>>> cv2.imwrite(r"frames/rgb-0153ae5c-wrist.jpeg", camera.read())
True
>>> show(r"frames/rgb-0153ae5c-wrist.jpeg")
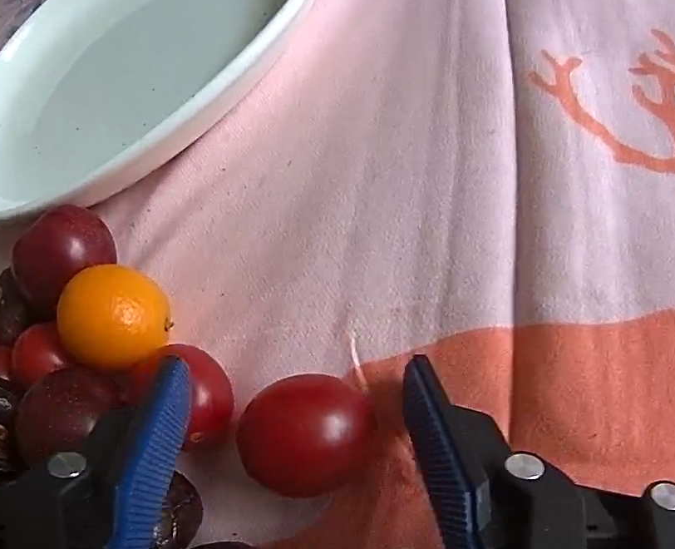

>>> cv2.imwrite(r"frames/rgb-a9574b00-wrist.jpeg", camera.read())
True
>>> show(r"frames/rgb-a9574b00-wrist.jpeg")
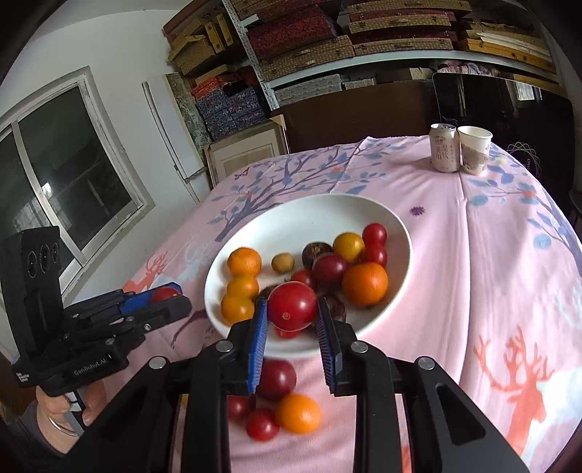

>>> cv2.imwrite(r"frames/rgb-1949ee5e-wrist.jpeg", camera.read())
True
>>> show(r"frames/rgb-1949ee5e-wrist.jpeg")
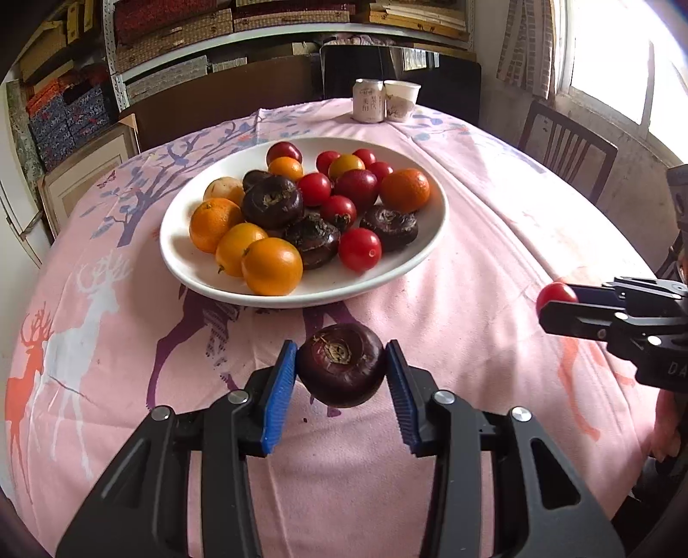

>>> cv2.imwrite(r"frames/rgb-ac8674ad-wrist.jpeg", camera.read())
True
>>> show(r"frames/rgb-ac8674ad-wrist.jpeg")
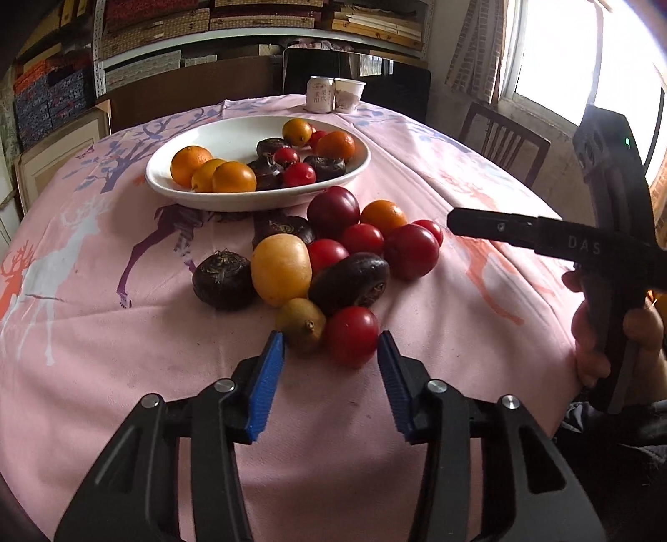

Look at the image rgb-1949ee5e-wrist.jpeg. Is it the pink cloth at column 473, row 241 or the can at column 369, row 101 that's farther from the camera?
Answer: the can
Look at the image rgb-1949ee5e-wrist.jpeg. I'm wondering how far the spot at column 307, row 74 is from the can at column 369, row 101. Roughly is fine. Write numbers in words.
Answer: seven hundred ninety millimetres
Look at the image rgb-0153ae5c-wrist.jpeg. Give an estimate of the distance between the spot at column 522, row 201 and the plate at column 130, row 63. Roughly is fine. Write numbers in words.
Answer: two hundred twenty-eight millimetres
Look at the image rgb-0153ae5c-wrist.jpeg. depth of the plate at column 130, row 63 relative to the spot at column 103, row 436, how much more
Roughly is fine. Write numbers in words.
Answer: one hundred sixty-nine millimetres
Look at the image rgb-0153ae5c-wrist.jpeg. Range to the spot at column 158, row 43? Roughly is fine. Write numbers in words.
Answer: two hundred fifty-four millimetres
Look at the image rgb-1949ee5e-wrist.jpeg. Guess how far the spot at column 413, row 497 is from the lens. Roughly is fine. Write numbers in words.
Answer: ninety-seven millimetres
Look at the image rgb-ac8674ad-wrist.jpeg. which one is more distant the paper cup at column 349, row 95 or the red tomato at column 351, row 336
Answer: the paper cup
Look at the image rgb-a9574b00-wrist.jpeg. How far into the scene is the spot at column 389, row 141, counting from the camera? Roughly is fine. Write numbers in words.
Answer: five hundred thirty-eight millimetres
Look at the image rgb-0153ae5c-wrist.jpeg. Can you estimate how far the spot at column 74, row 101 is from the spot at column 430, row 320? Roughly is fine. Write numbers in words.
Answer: two hundred forty-six millimetres
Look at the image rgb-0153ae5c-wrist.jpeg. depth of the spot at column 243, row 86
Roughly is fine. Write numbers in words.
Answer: one hundred seventy-eight millimetres
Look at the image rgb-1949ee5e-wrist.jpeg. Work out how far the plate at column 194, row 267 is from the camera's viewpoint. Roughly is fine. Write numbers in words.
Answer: one hundred eighty millimetres
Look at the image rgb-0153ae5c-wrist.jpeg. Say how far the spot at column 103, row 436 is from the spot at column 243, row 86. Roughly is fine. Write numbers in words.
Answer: one hundred thirty-six millimetres
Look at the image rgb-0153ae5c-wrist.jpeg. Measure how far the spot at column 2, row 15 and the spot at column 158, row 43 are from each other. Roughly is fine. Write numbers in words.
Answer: four hundred thirteen millimetres
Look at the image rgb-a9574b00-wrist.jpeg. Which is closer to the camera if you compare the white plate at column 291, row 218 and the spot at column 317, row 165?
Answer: the white plate at column 291, row 218
